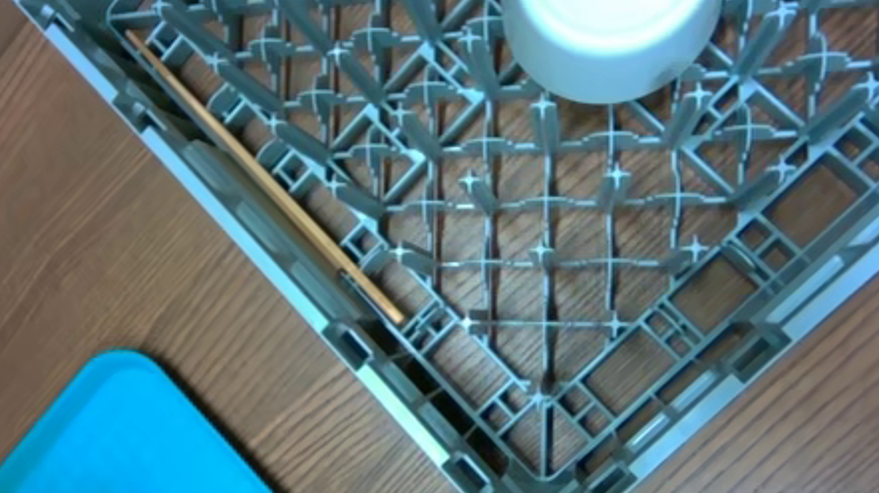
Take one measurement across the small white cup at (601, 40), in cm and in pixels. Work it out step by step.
Physical span ≈ 10.3 cm
Endpoints: (508, 40), (708, 40)
Span in the image = 708 - 508 = 200 px
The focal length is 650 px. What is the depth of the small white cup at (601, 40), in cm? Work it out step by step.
Distance from the camera = focal length × physical span / span in the image = 650 × 10.3 / 200 = 33.5 cm
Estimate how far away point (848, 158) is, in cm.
36.4
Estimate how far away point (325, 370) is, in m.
0.455
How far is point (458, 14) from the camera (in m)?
0.410
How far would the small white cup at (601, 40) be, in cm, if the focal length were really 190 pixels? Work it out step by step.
Distance from the camera = focal length × physical span / span in the image = 190 × 10.3 / 200 = 9.8 cm
